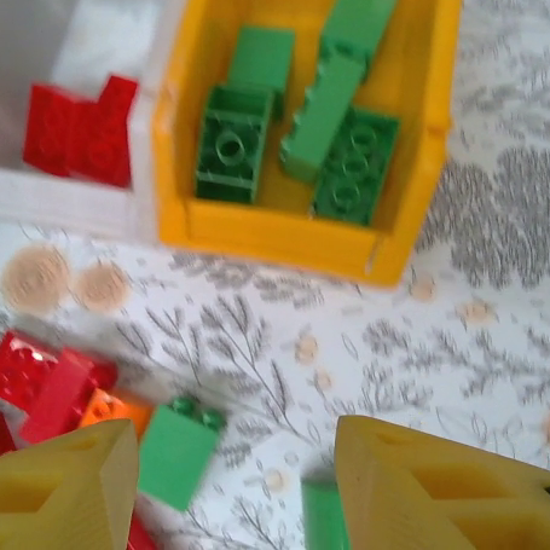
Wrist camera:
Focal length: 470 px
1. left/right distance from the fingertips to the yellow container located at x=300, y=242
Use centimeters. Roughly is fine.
3 cm right
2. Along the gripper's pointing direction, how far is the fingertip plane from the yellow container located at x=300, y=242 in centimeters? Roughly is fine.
13 cm
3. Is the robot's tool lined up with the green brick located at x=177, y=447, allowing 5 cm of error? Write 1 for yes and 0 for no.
0
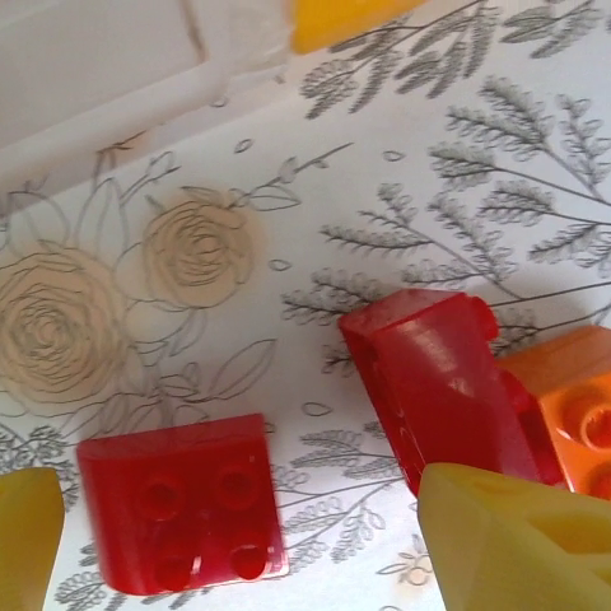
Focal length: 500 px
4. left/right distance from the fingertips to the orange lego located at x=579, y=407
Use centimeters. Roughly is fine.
7 cm right
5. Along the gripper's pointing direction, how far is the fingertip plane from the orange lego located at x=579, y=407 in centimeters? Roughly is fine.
1 cm
